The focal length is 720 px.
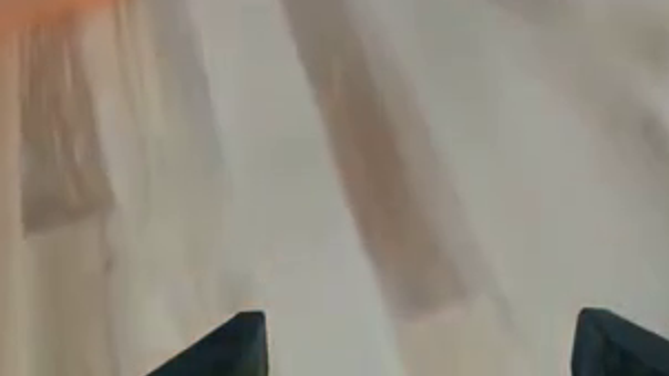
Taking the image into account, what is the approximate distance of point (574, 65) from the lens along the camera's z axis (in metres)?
0.315

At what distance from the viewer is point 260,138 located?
31.3cm

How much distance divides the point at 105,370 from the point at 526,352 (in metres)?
0.148

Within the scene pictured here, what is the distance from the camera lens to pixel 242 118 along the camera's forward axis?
32.2 cm

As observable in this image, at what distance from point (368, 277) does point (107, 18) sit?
20.8 cm

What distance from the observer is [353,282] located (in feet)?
0.870

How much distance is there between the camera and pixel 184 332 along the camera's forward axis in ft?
0.858

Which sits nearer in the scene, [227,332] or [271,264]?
[227,332]

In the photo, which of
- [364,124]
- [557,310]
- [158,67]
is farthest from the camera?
[158,67]

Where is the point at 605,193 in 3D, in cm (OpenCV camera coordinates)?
(10.4, 0.2, 27.4)

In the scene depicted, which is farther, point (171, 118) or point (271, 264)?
point (171, 118)

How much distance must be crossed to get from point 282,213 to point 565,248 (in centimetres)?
11.0

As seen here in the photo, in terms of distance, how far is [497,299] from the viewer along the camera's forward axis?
253 mm

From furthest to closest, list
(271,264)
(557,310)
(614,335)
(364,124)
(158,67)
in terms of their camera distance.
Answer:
(158,67), (364,124), (271,264), (557,310), (614,335)

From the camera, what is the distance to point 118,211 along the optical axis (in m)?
0.300

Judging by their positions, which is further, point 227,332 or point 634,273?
point 634,273

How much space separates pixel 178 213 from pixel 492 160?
0.129 meters

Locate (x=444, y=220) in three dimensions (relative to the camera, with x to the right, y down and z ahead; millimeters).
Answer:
(42, 13, 276)

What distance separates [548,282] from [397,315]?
5.5 centimetres

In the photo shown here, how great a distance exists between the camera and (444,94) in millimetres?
316

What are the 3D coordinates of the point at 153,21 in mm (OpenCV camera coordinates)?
(-91, -84, 370)

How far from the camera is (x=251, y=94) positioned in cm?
33.1

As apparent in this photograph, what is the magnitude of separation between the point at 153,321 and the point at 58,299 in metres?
0.041
